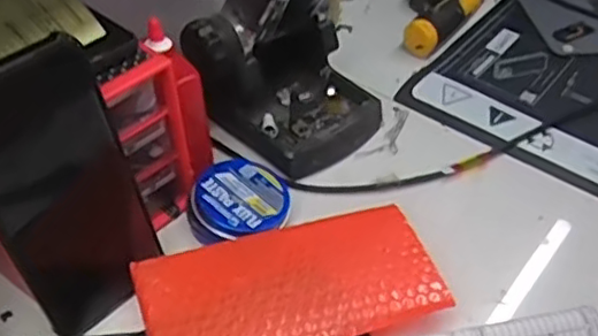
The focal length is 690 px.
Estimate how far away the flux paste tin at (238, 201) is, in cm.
47.0
